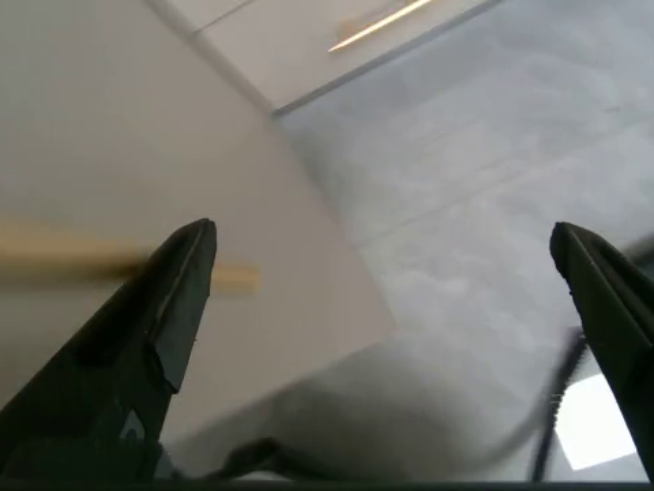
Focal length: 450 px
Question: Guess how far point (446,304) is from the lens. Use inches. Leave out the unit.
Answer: 26.5

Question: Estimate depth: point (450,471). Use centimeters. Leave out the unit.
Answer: 64.1

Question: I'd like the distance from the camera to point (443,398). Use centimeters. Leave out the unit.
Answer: 65.7

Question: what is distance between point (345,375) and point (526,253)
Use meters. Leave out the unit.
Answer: 0.338

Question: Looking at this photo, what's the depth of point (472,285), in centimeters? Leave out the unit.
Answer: 66.6

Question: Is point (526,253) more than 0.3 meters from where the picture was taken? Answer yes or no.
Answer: yes

